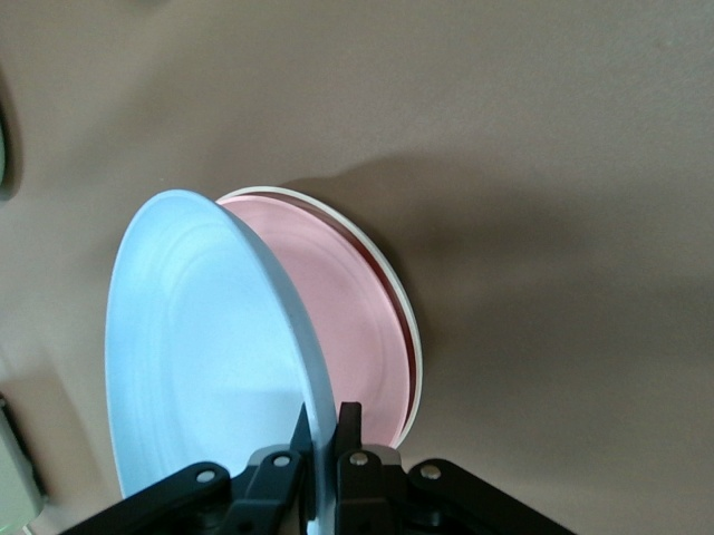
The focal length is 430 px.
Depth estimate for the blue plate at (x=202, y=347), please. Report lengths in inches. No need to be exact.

9 inches

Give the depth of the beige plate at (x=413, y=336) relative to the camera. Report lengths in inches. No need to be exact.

9 inches

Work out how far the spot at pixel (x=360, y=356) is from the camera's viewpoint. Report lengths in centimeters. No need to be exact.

24 centimeters

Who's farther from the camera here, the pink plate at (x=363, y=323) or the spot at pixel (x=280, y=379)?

The pink plate at (x=363, y=323)

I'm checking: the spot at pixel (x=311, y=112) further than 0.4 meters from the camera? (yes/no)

No

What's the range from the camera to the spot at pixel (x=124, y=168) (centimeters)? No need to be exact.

35 centimeters

